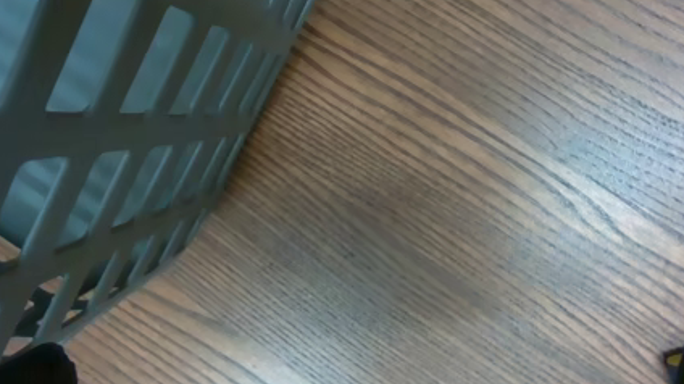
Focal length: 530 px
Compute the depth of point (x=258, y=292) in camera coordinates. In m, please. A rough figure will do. 0.27
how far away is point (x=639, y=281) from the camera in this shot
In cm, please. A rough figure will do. 23
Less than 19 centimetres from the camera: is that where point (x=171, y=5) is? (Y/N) Y
